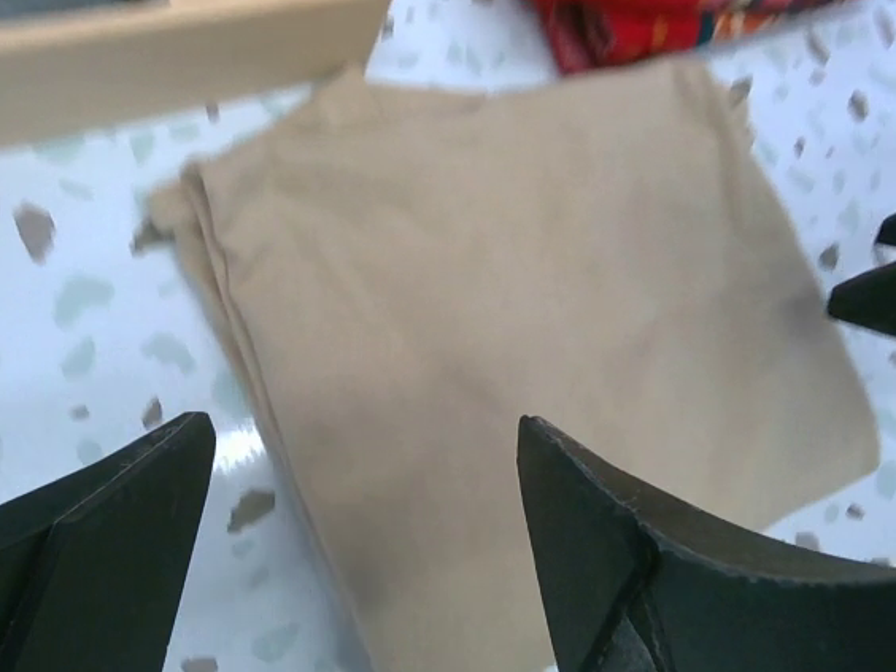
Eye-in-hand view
**Suppose the right side of the image were blacked out. Would the part of the compartmented wooden tray at 234,19 be hidden?**
No

**Which half of the frame is the better place to drop a tool that must not touch the part of the compartmented wooden tray at 234,19, left or right?**
Right

